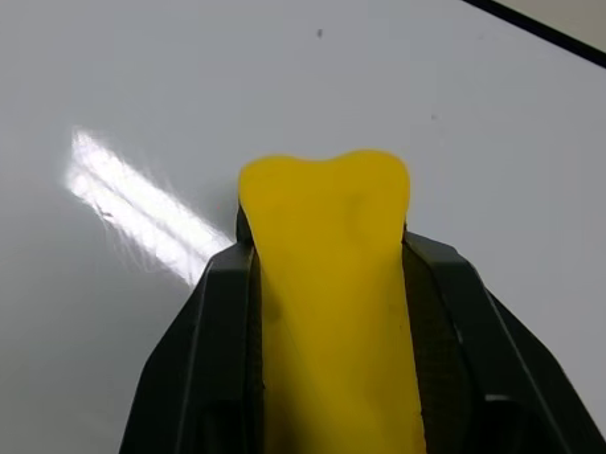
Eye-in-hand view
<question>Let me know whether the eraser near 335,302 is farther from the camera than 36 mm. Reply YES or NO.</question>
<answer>YES</answer>
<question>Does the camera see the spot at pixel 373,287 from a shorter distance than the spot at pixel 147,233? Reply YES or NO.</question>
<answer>YES</answer>
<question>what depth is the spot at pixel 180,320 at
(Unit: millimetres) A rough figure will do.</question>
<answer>74</answer>
